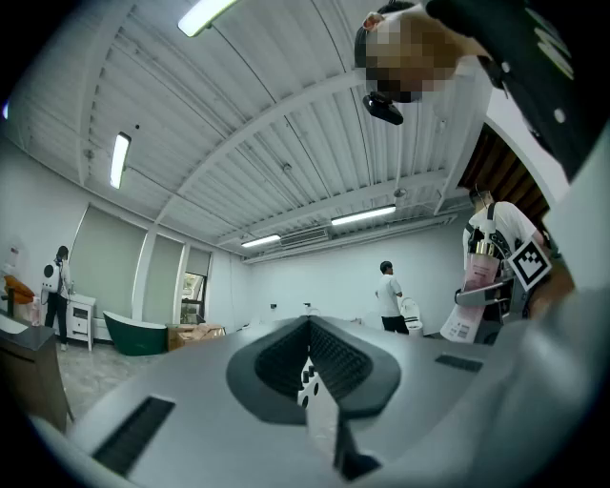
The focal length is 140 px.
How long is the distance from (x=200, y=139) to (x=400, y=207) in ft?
11.28

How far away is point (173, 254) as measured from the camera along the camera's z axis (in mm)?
2875

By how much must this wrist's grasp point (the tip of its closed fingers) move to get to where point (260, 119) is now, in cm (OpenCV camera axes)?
(-42.6, -122.8, 95.7)

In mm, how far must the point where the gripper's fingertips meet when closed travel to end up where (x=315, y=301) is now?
3829

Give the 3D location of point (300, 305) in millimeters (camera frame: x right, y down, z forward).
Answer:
(-129, 1672, 3779)

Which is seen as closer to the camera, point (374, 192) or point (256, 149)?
point (256, 149)

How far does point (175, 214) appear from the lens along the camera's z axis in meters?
2.58

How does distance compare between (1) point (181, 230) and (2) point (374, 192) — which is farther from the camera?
(1) point (181, 230)

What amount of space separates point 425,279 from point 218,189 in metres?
4.57

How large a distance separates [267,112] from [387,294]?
8.659 ft

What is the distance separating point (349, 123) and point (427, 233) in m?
3.21

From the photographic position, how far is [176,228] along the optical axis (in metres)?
2.76

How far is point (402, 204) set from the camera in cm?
265.1

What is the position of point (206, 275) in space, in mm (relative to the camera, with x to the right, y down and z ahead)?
(-2855, 902, 3638)

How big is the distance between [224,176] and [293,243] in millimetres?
2263

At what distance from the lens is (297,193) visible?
2343 millimetres

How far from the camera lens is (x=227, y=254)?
4277 mm

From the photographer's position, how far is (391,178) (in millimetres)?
2069

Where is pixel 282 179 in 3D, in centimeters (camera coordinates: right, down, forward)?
(-34.7, -99.3, 207.1)

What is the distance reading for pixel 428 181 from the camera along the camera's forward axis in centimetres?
178.0

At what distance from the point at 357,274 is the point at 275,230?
2311 mm

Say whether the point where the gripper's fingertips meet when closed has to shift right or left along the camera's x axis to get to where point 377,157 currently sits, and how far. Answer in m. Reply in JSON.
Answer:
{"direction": "right", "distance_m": 0.997}

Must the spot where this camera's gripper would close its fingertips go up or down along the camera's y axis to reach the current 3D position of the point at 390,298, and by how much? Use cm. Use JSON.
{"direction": "down", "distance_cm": 74.0}

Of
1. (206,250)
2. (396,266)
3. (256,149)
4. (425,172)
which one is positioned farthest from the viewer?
(206,250)

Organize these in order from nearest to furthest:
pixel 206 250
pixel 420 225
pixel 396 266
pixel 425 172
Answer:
pixel 425 172
pixel 420 225
pixel 396 266
pixel 206 250

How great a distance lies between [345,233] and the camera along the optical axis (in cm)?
390.5

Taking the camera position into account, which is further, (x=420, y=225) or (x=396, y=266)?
(x=396, y=266)
